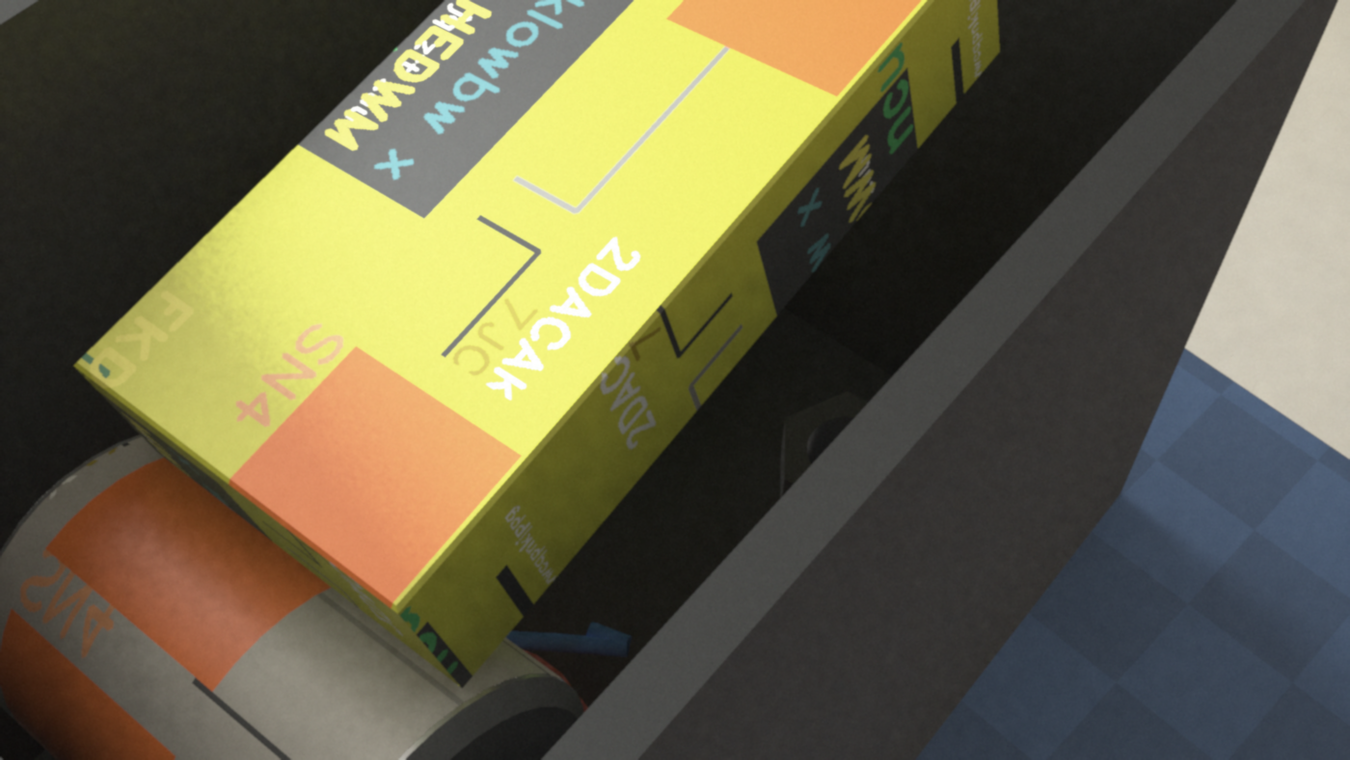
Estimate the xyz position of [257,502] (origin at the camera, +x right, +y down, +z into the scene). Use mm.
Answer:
(-72, 21, 279)

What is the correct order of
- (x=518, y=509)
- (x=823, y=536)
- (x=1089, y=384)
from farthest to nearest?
(x=1089, y=384)
(x=518, y=509)
(x=823, y=536)

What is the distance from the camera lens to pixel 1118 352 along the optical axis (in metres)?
0.36

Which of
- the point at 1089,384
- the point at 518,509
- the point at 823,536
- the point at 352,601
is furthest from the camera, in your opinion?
the point at 1089,384

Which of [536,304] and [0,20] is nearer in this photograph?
[536,304]

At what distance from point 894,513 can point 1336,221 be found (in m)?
1.29

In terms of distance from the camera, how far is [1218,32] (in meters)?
0.31

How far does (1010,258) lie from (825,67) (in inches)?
2.17

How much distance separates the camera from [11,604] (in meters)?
0.32

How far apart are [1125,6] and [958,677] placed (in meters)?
0.18

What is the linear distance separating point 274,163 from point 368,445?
0.460ft

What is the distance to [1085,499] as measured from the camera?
44.9 centimetres

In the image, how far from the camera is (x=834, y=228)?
320 millimetres

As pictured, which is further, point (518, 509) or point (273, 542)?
point (273, 542)

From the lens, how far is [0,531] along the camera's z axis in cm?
38.8

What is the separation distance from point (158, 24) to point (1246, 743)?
347mm

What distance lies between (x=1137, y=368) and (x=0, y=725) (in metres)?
0.31

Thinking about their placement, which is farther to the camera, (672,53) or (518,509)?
(672,53)

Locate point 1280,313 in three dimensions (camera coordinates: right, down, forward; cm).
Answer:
(51.2, -5.6, 136.4)

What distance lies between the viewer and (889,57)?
1.001 ft

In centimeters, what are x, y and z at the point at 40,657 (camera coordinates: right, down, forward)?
(-12.3, 5.4, 31.4)

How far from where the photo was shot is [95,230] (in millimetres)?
359

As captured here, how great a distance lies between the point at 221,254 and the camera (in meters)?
0.31
